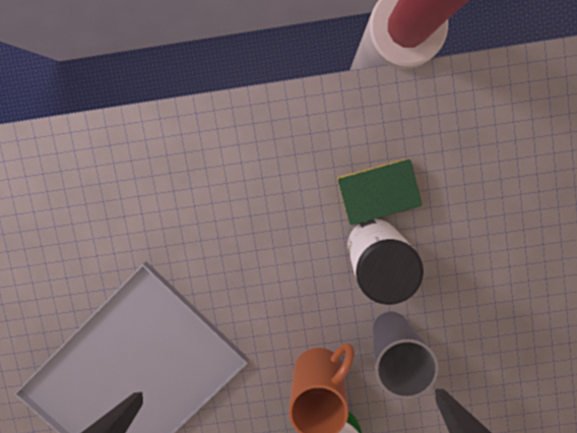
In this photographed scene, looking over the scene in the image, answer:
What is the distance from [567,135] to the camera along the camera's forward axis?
0.469 m

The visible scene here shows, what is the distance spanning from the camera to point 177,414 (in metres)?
0.565

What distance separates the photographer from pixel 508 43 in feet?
3.817

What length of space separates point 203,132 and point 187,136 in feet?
0.068

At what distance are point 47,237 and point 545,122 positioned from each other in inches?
25.03

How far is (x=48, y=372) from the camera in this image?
1.864 ft

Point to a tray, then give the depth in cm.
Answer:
(134, 358), 55.6 cm

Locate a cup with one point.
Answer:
(402, 360)

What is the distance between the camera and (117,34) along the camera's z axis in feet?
3.611

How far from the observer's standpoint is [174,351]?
0.550 m

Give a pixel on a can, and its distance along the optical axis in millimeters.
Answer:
[384,262], 388 millimeters

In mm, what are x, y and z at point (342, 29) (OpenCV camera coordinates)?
(165, -566, 1196)

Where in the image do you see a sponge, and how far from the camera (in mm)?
[379, 191], 472 mm

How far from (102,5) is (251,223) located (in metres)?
0.715

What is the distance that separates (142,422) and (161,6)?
0.860 m

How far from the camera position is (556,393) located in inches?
20.63

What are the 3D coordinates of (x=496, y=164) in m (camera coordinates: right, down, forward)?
(0.256, -0.065, 0.481)

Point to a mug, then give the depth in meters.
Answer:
(320, 404), 0.524 meters

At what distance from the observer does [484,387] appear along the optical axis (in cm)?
53.0
